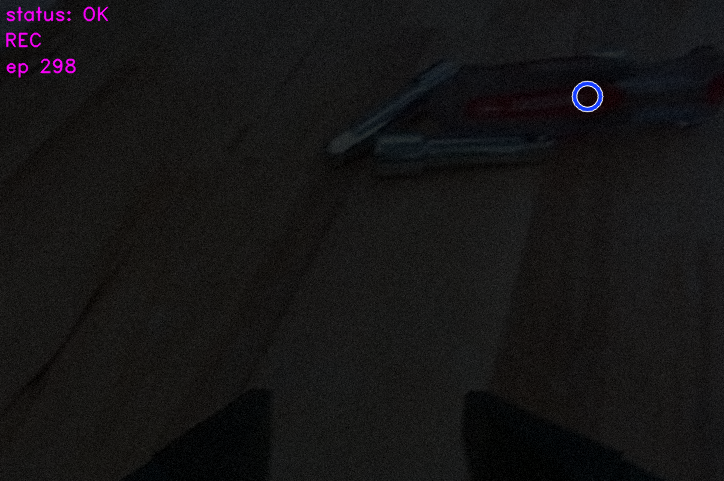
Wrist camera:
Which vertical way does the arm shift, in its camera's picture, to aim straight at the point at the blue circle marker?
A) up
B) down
A
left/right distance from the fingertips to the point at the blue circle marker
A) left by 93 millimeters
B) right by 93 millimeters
B
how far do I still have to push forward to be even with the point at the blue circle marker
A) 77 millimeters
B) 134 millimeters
B
